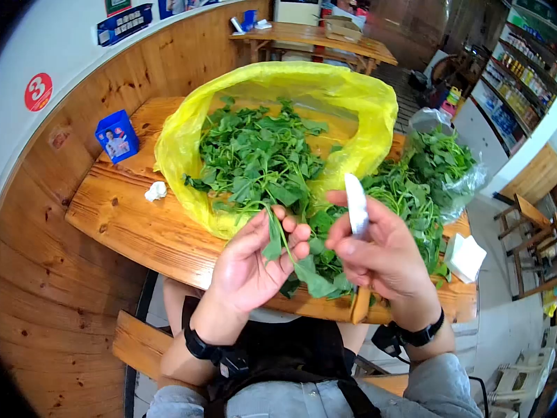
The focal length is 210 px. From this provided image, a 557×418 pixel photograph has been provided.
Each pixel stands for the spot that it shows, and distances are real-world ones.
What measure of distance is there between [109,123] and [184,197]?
13.23 inches

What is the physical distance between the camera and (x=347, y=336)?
1.703 feet

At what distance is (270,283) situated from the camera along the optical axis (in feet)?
0.774

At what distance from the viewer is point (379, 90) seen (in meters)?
0.351

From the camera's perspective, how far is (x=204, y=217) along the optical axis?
40.0 cm

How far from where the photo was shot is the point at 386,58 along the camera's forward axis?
3.373ft

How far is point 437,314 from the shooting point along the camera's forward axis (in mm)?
202

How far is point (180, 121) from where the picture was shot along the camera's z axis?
1.421 ft

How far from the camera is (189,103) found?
42.2cm

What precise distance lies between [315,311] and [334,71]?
20.82 inches

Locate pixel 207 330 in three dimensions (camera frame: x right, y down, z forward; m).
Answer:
(-0.091, 0.152, 0.227)

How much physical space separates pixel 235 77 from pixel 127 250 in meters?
0.460

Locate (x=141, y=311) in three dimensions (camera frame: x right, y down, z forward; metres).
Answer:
(-0.786, 0.579, 0.928)

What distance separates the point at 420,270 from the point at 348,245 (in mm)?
93

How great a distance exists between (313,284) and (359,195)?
9.8 centimetres

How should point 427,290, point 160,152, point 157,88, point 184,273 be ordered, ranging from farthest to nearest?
point 157,88 → point 160,152 → point 184,273 → point 427,290

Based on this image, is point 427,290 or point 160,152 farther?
point 160,152

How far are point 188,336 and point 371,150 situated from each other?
17.23 inches

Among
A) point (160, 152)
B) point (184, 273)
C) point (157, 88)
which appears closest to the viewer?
point (184, 273)

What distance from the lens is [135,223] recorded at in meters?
0.413

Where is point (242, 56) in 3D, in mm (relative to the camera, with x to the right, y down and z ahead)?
(-355, -1387, 1574)

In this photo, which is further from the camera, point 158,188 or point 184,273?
point 158,188

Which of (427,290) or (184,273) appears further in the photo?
(184,273)
